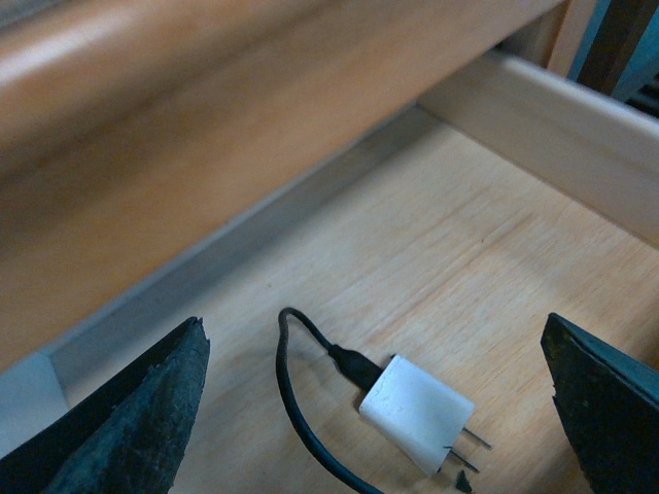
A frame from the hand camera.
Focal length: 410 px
[request] Is the open drawer seen at (x=484, y=237) less than 6 in from the gripper's fingertips? (yes/no)
[reply] no
[request] If the end effector wanted to touch the charger seen at (x=417, y=412), how should it shift along each of its own axes? Give it in inches.
[reply] right: 1.5; down: 4.8; forward: 2.9
